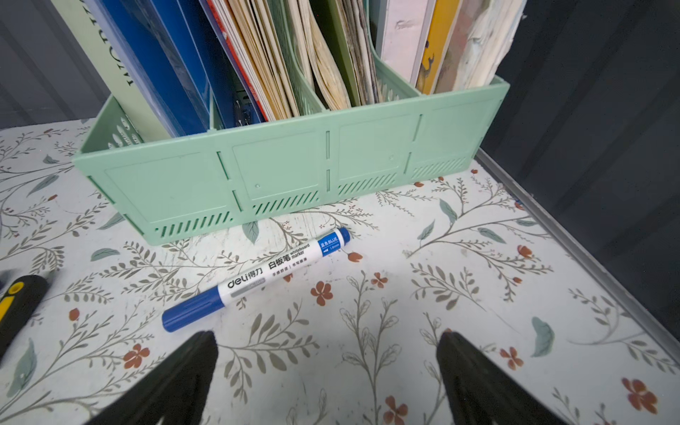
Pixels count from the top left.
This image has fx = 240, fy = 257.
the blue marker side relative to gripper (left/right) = Left.
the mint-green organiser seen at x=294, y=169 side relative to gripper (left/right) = Left.
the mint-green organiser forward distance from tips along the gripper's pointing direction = 13.2 cm.
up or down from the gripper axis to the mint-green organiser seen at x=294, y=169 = Up.
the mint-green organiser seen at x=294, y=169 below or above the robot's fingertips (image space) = Above.
